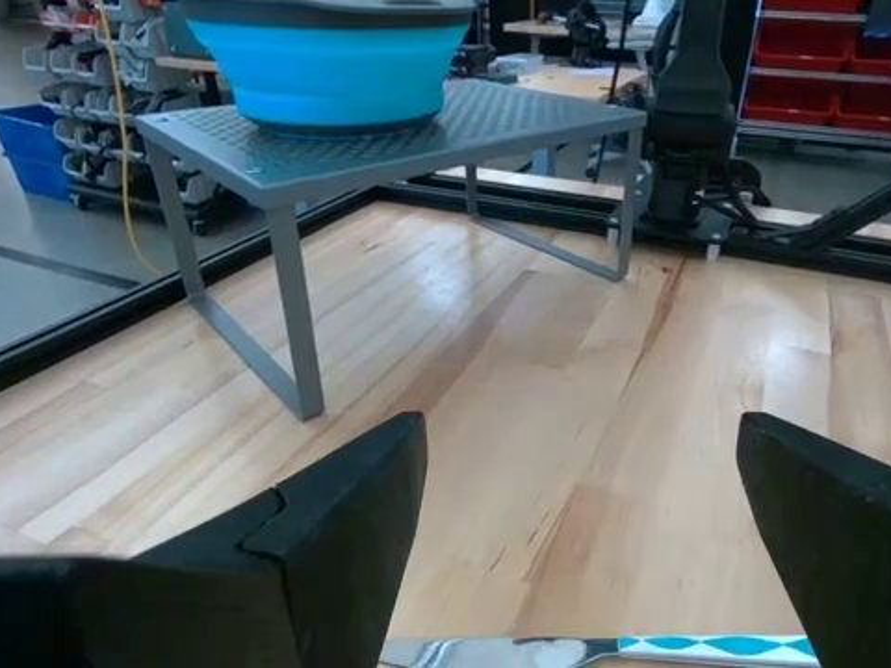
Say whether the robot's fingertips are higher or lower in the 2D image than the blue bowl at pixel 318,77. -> Lower.
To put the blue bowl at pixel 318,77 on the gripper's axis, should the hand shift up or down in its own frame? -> Up.
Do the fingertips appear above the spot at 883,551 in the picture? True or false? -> True.
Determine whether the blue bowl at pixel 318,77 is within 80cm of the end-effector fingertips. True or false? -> True.
